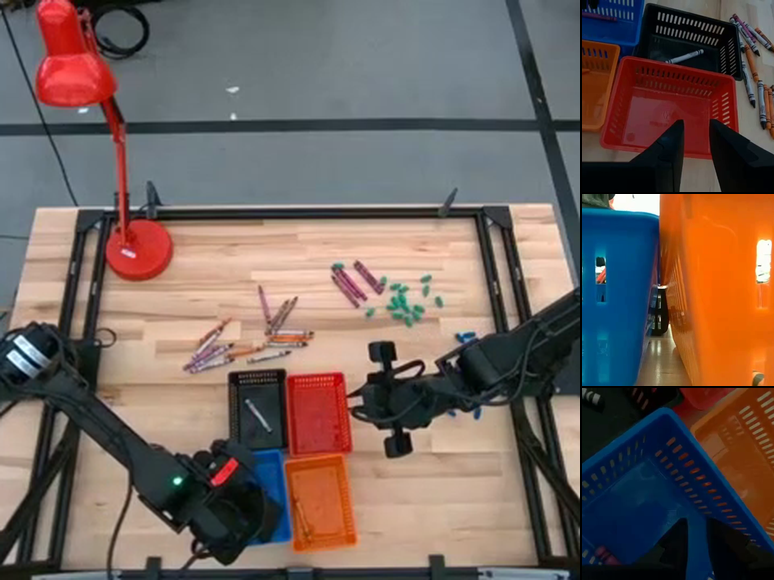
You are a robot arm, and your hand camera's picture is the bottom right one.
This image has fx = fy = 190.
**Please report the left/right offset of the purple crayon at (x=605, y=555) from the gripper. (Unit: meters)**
Estimate: 0.072 m to the left.

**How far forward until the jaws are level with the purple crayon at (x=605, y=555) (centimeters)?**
Something like 2.4 cm.

